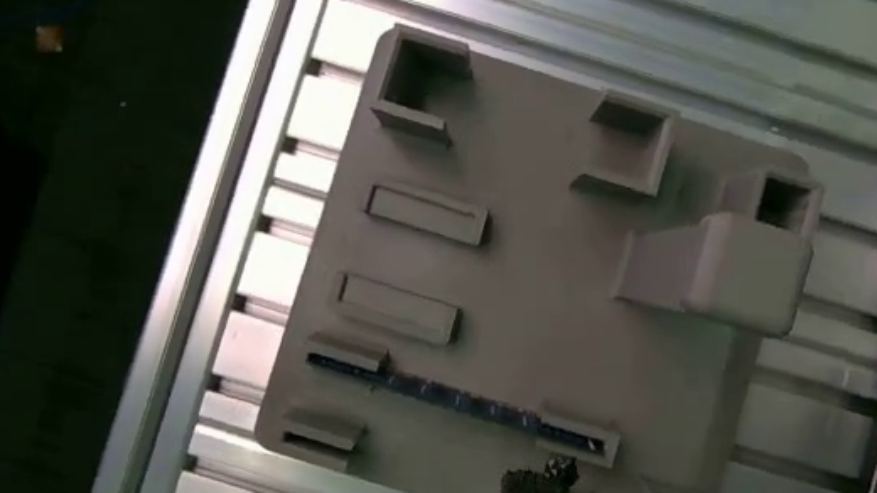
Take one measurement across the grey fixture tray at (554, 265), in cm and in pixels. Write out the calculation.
Actual span ≈ 21.3 cm
Edge pixels: (318, 231), (746, 367)
Span in pixels = √((746 - 318)² + (367 - 231)²) = 449 px
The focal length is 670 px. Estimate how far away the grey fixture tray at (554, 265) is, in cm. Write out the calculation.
Distance from the camera = focal length · actual span / span in pixels = 670 · 21.3 / 449 = 31.8 cm
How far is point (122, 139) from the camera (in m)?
1.12
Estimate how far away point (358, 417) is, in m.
0.31
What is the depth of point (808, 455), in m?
0.32
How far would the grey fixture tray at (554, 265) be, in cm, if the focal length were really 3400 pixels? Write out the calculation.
Distance from the camera = focal length · actual span / span in pixels = 3400 · 21.3 / 449 = 161.3 cm
